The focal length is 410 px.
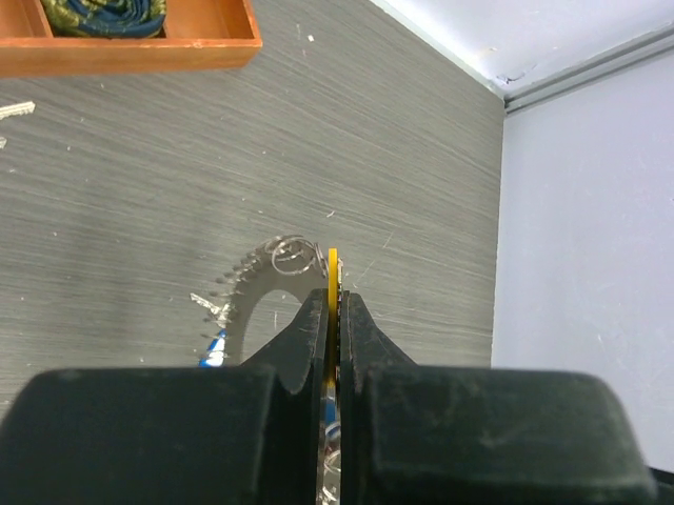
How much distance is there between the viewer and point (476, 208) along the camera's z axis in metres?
0.65

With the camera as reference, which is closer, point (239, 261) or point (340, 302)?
point (340, 302)

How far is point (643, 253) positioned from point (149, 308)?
24.16 inches

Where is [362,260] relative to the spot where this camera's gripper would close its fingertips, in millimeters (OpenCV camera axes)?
(33, -10, 353)

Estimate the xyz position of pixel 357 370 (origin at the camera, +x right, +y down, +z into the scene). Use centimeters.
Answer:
(0.4, 2.2, 7.8)

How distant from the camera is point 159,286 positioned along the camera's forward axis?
36.3 cm

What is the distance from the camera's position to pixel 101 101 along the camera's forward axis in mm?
349

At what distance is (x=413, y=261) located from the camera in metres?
0.56

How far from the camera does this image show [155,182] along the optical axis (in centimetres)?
36.9

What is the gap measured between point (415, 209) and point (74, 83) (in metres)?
0.41

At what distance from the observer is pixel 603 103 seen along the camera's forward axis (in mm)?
639

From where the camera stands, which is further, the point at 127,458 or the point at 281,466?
the point at 281,466

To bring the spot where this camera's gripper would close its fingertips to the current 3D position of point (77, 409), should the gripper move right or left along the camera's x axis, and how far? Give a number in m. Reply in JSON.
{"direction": "left", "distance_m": 0.018}

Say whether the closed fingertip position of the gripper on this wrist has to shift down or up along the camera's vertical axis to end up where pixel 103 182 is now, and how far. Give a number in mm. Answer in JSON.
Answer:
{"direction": "up", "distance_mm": 77}

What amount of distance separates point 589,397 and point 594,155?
72.9cm

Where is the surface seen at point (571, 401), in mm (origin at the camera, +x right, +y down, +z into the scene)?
(19, 12, 33)

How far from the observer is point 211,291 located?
39.0 centimetres

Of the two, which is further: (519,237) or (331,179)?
(519,237)

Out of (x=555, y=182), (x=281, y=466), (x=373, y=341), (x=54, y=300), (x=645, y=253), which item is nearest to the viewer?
(x=281, y=466)

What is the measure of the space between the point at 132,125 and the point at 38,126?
0.226 feet

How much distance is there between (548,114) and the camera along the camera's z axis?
0.71m

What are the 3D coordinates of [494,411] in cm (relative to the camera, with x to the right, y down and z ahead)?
(1.2, 1.2, 3.2)

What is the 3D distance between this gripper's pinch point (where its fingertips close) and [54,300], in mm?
274

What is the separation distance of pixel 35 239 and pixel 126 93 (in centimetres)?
14.7

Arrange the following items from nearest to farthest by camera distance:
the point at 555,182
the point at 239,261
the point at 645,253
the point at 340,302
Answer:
1. the point at 340,302
2. the point at 239,261
3. the point at 645,253
4. the point at 555,182

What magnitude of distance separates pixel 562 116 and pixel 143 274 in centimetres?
69.0

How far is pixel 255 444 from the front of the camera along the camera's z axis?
34 millimetres
